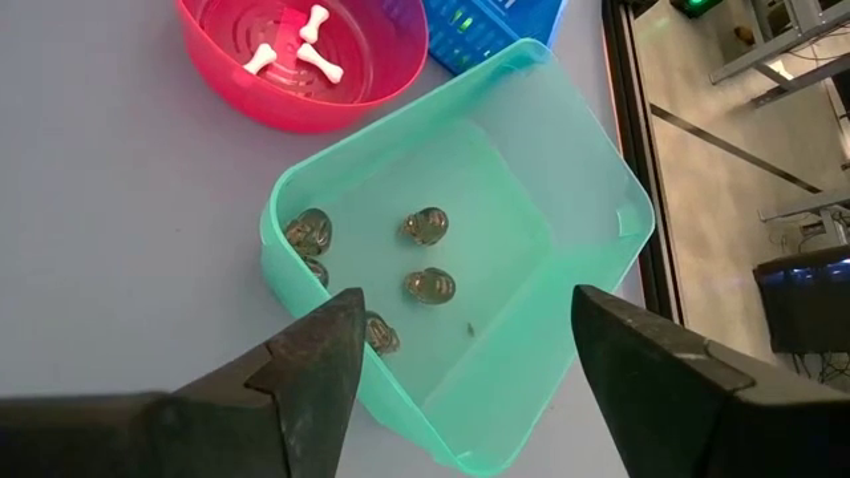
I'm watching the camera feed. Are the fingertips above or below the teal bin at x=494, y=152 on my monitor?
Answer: Below
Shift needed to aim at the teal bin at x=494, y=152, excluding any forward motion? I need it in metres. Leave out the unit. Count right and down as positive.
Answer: [0.036, -0.009]
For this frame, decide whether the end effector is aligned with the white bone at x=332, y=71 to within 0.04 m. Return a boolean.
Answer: False
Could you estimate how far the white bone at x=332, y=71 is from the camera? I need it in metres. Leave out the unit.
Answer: 0.227
